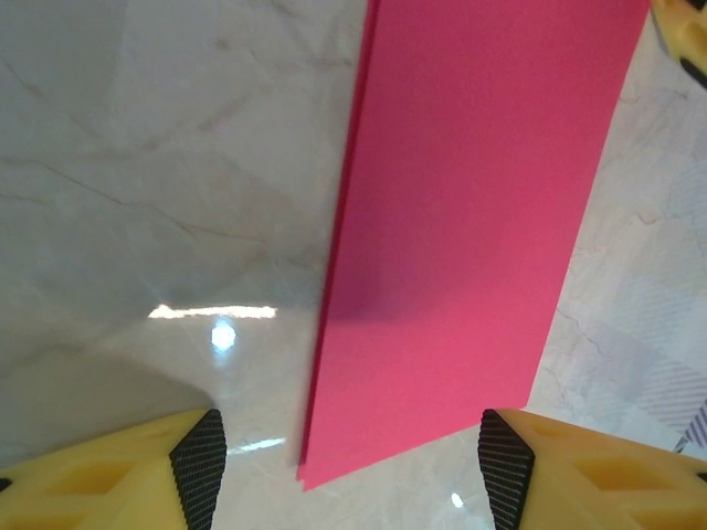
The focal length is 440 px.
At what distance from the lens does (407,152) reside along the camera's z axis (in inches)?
3.65

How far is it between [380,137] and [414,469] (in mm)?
122

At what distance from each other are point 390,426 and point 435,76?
0.326 ft

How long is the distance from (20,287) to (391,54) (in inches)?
2.86

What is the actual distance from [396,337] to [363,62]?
0.225 ft

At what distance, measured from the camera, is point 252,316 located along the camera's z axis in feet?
0.29

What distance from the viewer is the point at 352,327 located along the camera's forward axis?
105 mm

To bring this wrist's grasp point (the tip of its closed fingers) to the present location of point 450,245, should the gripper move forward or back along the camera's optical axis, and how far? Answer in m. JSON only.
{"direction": "forward", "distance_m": 0.021}

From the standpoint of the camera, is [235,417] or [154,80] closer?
[154,80]

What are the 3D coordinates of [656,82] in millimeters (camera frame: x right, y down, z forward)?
(102, -61, 142)

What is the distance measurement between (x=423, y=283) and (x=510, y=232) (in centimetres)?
3.5

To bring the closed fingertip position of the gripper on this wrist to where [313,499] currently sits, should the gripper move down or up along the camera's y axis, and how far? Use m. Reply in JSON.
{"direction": "down", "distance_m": 0.033}

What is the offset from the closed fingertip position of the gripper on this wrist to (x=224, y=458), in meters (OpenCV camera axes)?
(-0.028, 0.007, 0.002)

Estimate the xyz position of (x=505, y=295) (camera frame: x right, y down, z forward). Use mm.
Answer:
(52, 9, 142)

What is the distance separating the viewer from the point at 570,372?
208 millimetres

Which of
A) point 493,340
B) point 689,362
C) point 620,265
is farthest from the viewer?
point 689,362

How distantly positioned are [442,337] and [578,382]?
13.4cm

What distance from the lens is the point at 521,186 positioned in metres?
0.12

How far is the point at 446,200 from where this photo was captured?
4.18 inches

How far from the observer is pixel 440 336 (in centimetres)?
12.9

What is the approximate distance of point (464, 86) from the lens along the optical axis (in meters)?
0.09

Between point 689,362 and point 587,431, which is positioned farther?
point 689,362

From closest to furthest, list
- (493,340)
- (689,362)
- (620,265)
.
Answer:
(493,340) < (620,265) < (689,362)

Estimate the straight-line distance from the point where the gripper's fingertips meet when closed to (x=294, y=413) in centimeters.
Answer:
2.0

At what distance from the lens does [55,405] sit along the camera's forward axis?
0.07 meters

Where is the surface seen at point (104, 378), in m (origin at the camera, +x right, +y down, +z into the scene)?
(-0.042, 0.019, 0.075)

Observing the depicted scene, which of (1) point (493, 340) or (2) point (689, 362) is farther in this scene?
(2) point (689, 362)
